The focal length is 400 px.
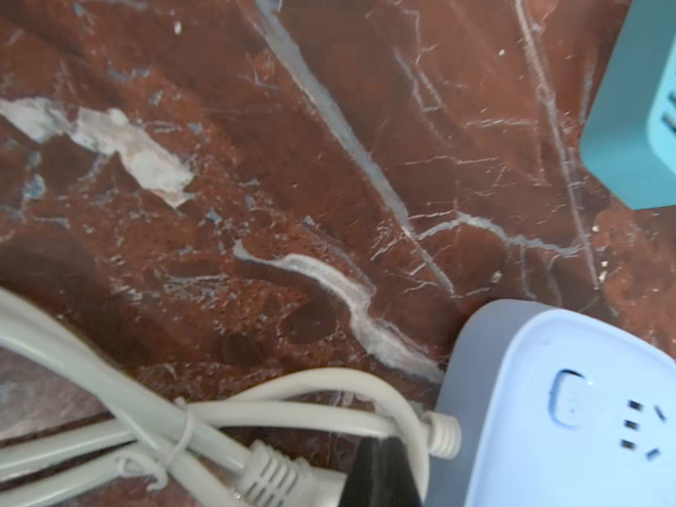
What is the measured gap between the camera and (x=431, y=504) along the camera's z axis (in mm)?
123

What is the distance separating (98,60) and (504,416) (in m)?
0.147

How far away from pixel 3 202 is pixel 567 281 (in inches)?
7.46

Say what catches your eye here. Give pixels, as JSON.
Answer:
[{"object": "white cord", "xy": [66, 352]}]

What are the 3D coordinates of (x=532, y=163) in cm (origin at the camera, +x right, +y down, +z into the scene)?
(8.2, -3.5, 15.8)

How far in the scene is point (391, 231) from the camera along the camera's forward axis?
139mm

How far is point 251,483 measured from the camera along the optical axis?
0.111 m

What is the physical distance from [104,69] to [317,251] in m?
0.074

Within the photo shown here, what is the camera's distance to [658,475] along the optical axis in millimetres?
138

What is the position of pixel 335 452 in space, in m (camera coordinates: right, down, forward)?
(0.000, 0.059, 0.133)

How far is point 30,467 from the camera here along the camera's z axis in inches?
4.30

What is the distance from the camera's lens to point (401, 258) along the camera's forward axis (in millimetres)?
141

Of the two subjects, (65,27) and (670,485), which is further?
(670,485)

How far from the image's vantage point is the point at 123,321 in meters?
0.116

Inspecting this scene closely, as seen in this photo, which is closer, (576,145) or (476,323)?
(476,323)

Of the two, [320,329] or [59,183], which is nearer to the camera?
[59,183]

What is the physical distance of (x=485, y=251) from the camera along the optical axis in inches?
5.95

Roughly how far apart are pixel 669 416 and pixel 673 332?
67 millimetres
